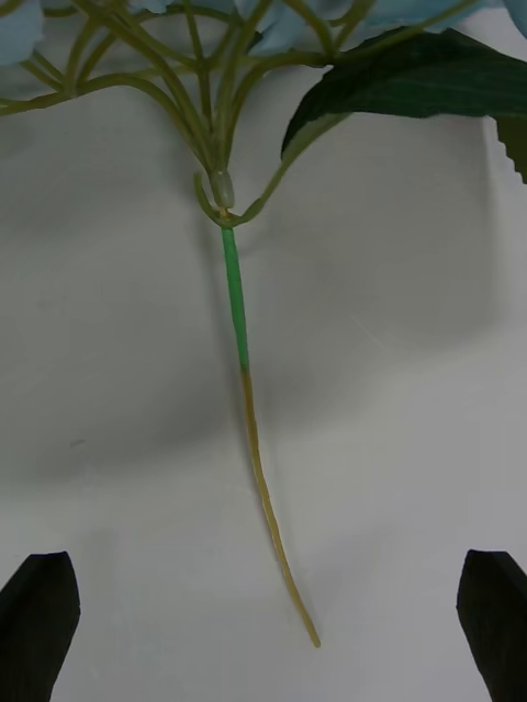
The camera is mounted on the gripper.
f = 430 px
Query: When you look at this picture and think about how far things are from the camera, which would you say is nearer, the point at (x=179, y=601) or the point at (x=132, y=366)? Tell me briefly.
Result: The point at (x=132, y=366) is closest.
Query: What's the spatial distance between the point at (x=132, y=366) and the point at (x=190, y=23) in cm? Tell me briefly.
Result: Best guess: 8.8 cm.
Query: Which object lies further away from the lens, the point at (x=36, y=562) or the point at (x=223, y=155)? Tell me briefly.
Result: The point at (x=223, y=155), it's more distant.
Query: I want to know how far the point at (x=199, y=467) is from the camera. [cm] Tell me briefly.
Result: 13.7 cm or so.
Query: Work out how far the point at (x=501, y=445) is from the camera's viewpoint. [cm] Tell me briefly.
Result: It's 16.2 cm away.
